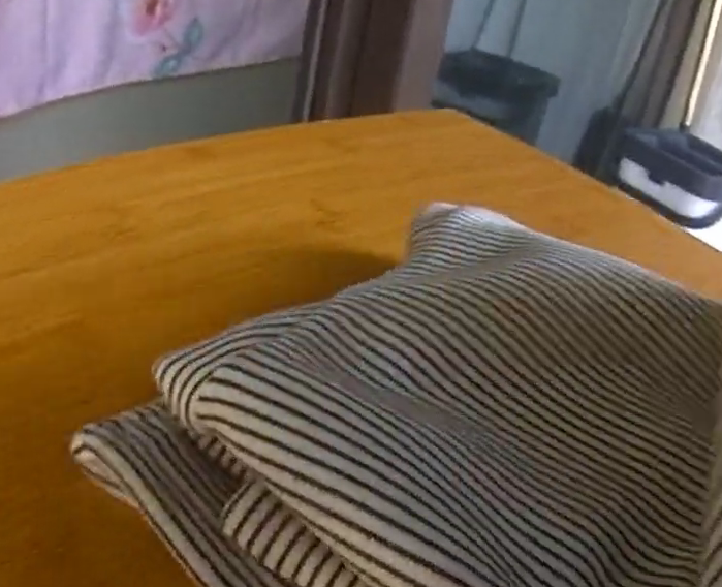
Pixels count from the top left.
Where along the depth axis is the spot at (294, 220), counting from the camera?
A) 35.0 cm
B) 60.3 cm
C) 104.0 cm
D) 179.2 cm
A) 35.0 cm
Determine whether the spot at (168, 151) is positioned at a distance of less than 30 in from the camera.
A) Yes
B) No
A) Yes
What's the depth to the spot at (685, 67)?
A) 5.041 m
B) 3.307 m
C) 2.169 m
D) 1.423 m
D) 1.423 m
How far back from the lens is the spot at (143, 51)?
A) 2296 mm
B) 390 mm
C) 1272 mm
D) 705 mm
C) 1272 mm
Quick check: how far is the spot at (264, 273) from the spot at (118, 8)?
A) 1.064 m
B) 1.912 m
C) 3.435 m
A) 1.064 m
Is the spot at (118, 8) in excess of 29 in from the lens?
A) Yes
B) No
A) Yes
